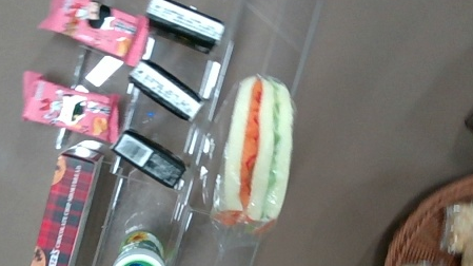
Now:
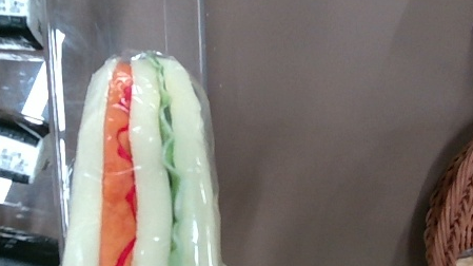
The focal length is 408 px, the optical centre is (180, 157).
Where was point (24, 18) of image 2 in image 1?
[215, 40]
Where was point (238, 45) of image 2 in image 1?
[308, 84]
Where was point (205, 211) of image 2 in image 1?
[285, 151]
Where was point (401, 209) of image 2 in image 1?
[379, 222]
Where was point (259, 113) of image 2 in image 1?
[307, 130]
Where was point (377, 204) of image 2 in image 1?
[364, 213]
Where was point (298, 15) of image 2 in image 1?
[352, 77]
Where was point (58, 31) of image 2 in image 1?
hidden
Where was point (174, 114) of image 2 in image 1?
[280, 110]
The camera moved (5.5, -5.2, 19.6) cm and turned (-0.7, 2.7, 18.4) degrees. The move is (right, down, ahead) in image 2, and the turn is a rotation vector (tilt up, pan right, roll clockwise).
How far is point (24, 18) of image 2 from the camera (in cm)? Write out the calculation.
Match in image 1: (215, 40)
Lens distortion: small
With the camera's turn undone = (215, 40) rotated by (0.7, -2.7, -18.4) degrees = (157, 33)
Disparity in x = 157 - 24 = 133 px
Pixels from centre = 157 - 180 = -23 px
Depth = (focal length * move right - pixels from centre * move ahead) / disparity = (408 * 5.5 - (-23) * 19.6) / 133 = (2244 - (-450.8)) / 133 = 2694.8 / 133 = 20.3 cm
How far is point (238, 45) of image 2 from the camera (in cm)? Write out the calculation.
Match in image 1: (308, 84)
Lens distortion: small
With the camera's turn undone = (308, 84) rotated by (0.7, -2.7, -18.4) degrees = (258, 46)
Disparity in x = 258 - 238 = 20 px
Pixels from centre = 258 - 180 = 78 px
Depth = (focal length * move right - pixels from centre * move ahead) / disparity = (408 * 5.5 - 78 * 19.6) / 20 = (2244 - 1528.8) / 20 = 715.2 / 20 = 35.8 cm
